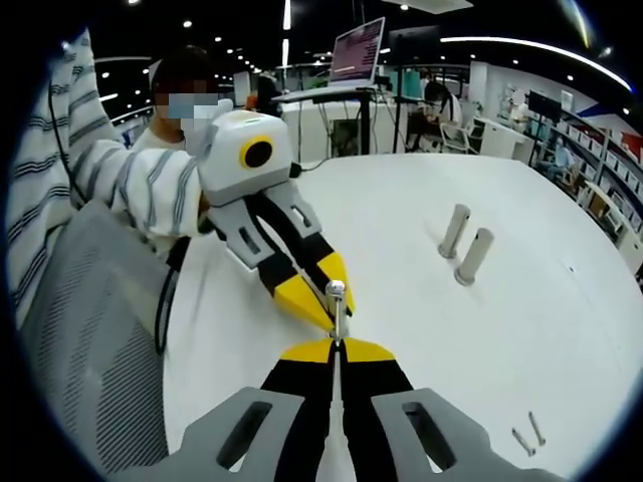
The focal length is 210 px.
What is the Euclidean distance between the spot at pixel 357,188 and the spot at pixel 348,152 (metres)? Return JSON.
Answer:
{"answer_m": 1.807}
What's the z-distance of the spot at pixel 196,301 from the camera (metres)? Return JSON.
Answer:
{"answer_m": 0.197}
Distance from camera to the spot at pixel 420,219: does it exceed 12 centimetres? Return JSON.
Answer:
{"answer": true}
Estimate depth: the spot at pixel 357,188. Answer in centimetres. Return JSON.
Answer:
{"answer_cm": 36.4}
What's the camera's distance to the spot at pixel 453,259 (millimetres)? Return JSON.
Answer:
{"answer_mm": 229}
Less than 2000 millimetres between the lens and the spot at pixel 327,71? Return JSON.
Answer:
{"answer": false}
